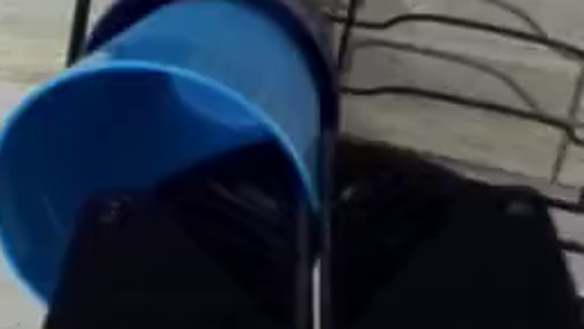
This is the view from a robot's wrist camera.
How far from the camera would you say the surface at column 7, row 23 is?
36 cm
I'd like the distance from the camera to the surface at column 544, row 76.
34 cm
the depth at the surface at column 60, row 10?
35 cm
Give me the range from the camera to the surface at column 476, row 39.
34 cm
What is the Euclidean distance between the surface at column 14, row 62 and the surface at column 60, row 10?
3 cm
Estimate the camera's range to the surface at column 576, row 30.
34 cm
